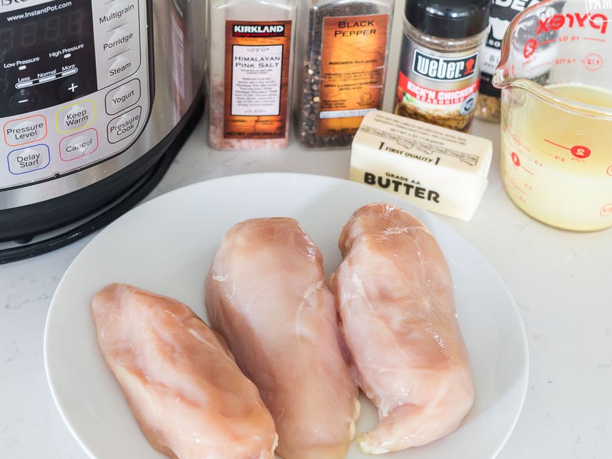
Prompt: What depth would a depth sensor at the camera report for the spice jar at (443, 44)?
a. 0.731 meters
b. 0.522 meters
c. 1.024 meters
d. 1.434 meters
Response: c. 1.024 meters

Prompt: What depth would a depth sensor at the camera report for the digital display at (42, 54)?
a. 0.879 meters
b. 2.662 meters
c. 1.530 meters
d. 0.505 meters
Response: a. 0.879 meters

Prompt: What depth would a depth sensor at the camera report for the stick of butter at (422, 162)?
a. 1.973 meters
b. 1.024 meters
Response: b. 1.024 meters

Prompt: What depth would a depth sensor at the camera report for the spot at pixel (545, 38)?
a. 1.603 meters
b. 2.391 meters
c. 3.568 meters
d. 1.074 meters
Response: d. 1.074 meters

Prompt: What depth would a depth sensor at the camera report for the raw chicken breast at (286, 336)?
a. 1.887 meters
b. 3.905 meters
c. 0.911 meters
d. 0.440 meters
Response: c. 0.911 meters

